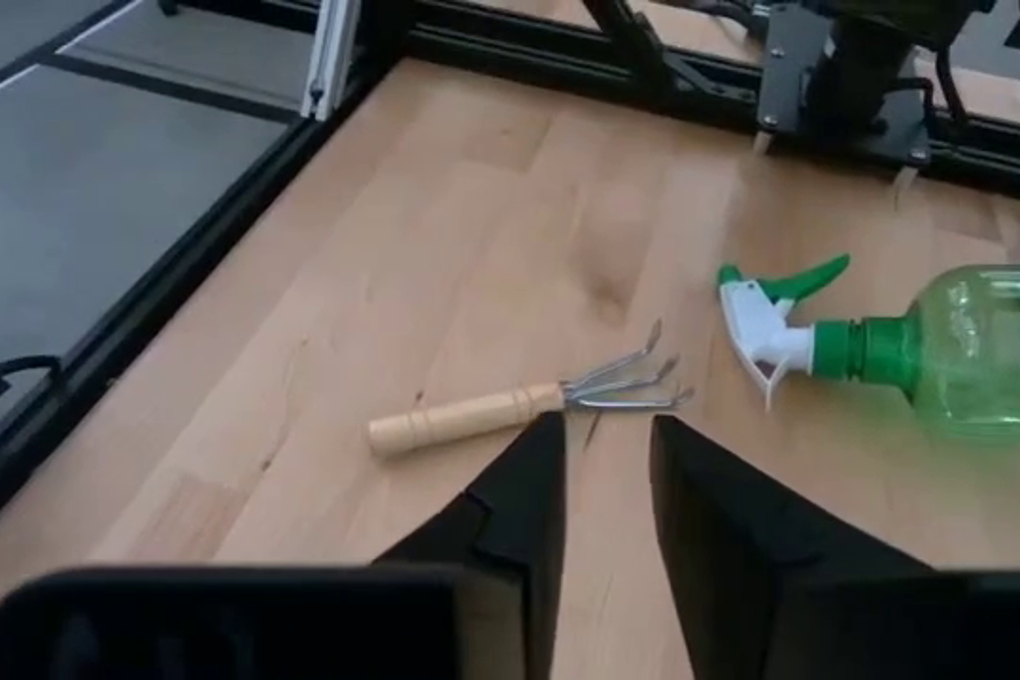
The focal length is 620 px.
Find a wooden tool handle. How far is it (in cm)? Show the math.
Location: (418, 427)
Edge pixels: (371, 440), (562, 395)
Apparent size = √((562 − 371)² + (440 − 395)²) = 196 px
Physical size ≈ 9.0 cm
Distance = focal length × physical size / apparent size = 620 × 9.0 / 196 = 28.5 cm
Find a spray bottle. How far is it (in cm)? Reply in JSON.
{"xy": [994, 356], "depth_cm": 27.5}
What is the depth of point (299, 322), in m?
0.33
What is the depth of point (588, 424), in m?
0.30
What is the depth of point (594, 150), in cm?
44.2
